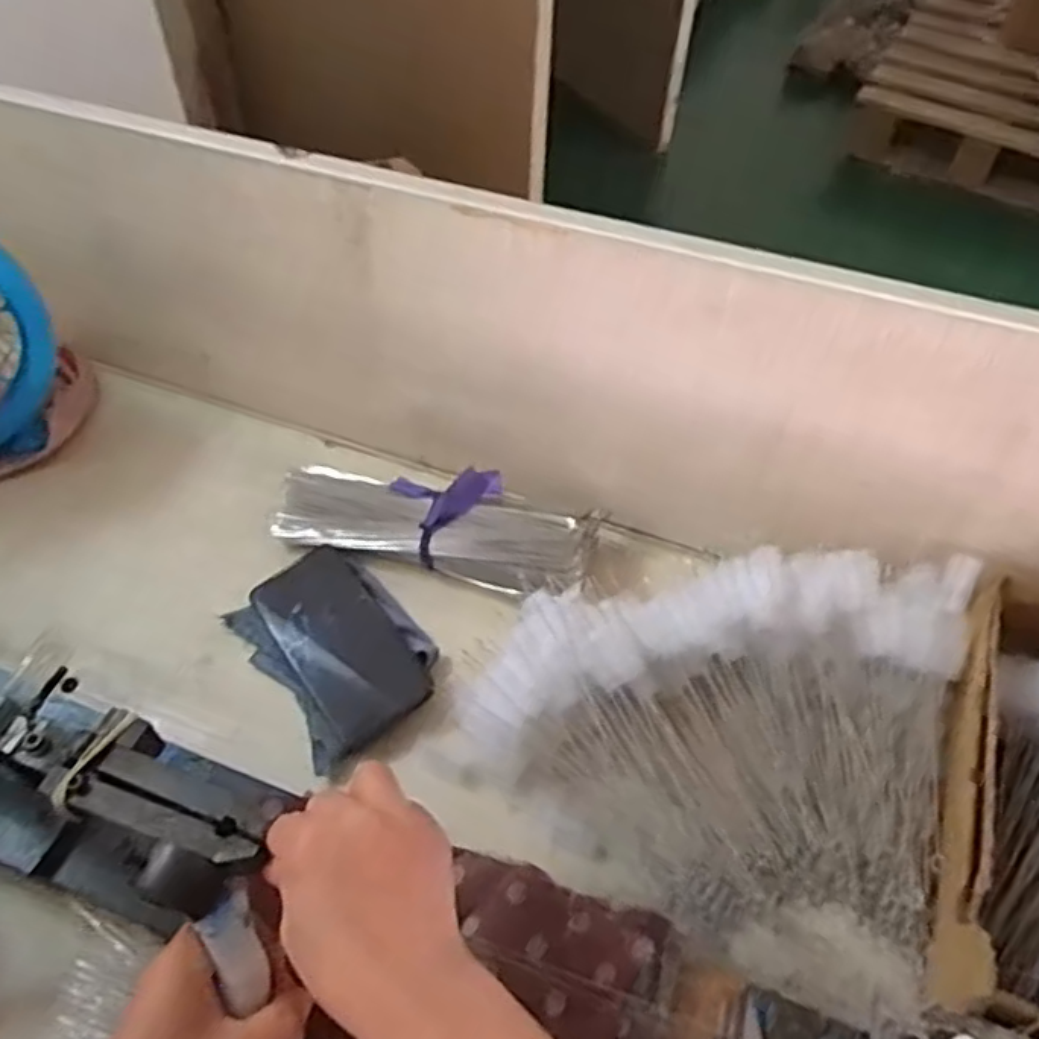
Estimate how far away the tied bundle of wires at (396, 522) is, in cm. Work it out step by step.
Edge pixels: (284, 491), (588, 562)
Real span ~ 24.9 cm
Span in the image = sqrt((588 - 284)**2 + (562 - 491)**2) = 312 px
Focal length ~ 840 px
Distance = focal length * real span / span in the image = 840 * 24.9 / 312 = 67.0 cm
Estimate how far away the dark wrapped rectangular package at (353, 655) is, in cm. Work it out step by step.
Edge pixels: (293, 563), (397, 724)
Real span ~ 14.5 cm
Span in the image = sqrt((397 - 293)**2 + (724 - 563)**2) = 192 px
Distance = focal length * real span / span in the image = 840 * 14.5 / 192 = 63.4 cm
